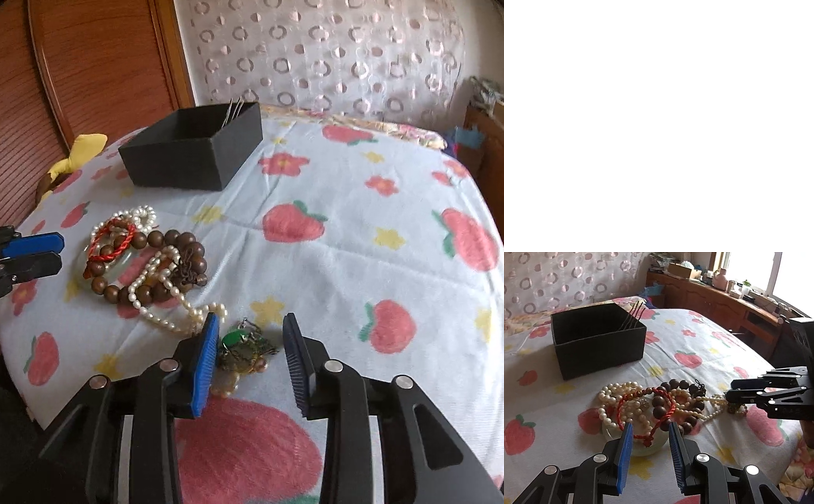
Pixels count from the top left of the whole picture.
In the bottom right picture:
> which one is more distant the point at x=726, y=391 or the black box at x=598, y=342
The point at x=726, y=391 is the more distant one.
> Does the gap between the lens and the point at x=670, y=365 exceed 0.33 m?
No.
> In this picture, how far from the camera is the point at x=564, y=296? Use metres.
The depth is 1.599 m.
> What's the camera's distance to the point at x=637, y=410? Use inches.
It's 6.6 in away.
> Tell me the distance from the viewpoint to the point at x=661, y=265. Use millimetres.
Its depth is about 1797 mm.
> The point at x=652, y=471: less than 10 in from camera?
Yes.
